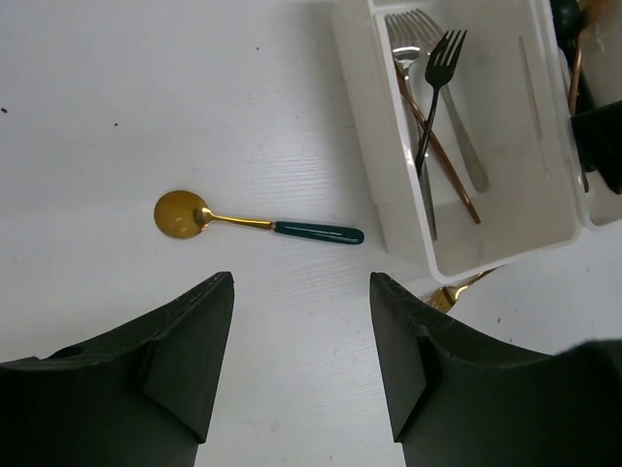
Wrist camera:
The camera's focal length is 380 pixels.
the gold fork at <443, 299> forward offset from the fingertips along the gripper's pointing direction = 11 cm.
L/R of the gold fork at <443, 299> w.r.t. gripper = Right.
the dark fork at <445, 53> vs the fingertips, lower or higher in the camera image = Higher.
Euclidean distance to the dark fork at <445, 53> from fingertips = 30 cm.
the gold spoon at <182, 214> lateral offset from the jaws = Left 11 cm.
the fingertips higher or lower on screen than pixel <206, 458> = Higher.
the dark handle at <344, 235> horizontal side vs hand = Right.
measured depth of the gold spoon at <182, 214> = 32 cm.
